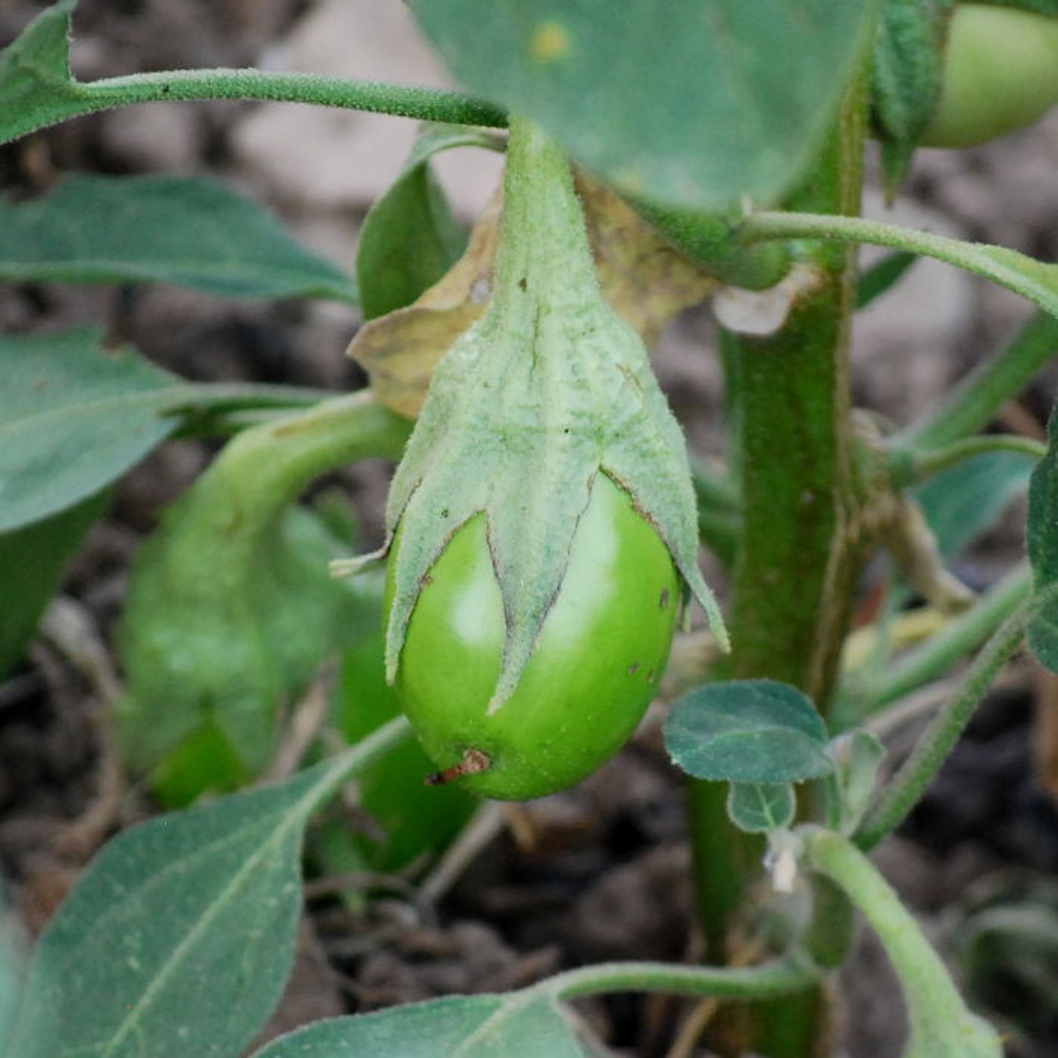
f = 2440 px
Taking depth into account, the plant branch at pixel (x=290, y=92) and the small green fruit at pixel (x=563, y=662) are 0.088 m apart.
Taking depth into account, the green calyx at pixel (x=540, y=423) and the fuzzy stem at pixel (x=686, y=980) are 0.116 m apart.
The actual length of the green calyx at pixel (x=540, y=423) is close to 0.077 m.
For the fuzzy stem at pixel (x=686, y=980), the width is 0.005 m.
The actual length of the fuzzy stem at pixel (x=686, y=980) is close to 0.047 m.
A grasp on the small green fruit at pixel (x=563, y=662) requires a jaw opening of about 0.042 m.
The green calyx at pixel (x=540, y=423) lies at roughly 0.335 m from the camera.
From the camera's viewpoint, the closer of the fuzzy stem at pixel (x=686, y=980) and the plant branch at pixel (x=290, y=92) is the plant branch.
